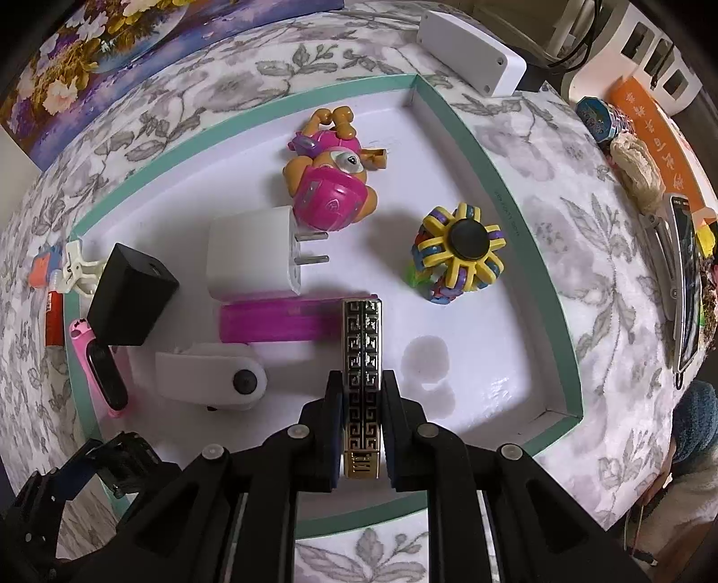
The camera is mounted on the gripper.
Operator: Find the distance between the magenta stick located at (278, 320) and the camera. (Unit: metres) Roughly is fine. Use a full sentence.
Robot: The magenta stick located at (278, 320) sits 0.13 m from the camera.
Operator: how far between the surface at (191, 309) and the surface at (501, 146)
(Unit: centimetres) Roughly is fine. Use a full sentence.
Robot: The surface at (191, 309) and the surface at (501, 146) sit about 23 cm from each other.
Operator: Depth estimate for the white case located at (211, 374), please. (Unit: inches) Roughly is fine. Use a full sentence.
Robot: The range from the camera to the white case located at (211, 374) is 4 in.
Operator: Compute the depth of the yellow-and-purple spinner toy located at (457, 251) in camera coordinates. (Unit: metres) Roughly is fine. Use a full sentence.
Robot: The distance from the camera to the yellow-and-purple spinner toy located at (457, 251) is 0.10 m.
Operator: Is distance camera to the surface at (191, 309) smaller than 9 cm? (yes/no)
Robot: No
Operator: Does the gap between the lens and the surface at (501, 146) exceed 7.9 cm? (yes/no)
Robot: Yes
